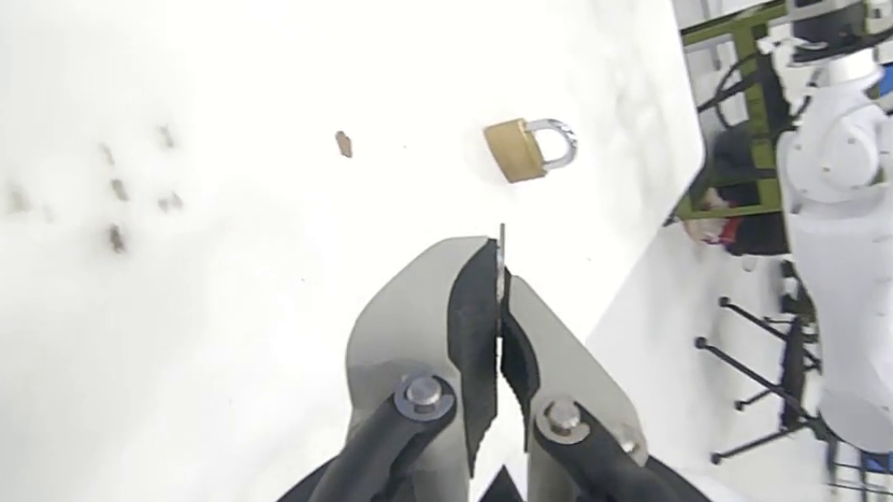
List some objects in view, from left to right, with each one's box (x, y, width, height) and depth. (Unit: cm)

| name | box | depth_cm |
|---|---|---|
| brass padlock | [484, 119, 93, 64] | 35.9 |
| black stool | [694, 297, 133, 168] | 264.3 |

